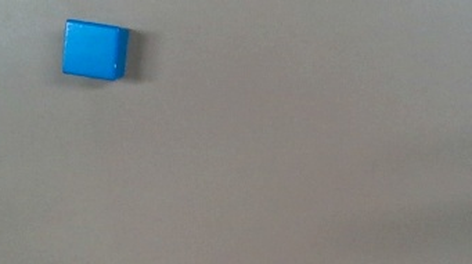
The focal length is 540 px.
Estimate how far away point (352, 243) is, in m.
0.583
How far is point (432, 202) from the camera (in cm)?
56.9
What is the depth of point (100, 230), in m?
0.584
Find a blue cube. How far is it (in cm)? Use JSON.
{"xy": [96, 50], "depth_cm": 49.1}
